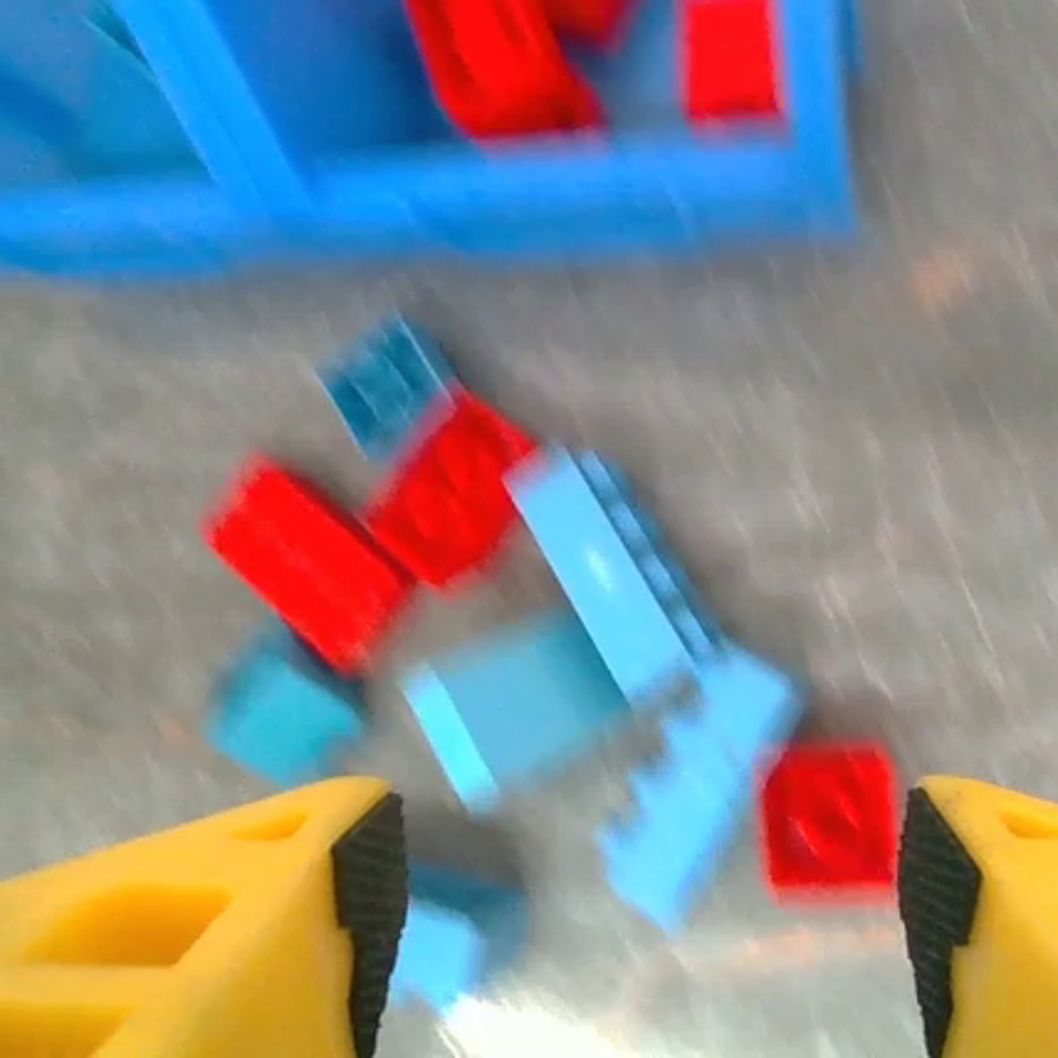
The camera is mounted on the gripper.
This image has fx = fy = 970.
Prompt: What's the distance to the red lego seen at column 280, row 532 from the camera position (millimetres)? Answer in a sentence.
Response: It's 283 millimeters away.

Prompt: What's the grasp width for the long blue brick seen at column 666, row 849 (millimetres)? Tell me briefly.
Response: Just about 23 millimeters.

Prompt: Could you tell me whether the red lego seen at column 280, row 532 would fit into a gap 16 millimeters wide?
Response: No.

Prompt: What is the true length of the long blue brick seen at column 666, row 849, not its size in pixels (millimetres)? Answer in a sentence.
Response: It's about 64 millimeters long.

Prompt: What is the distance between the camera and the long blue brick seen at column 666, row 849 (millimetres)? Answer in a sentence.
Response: That's 224 millimeters.

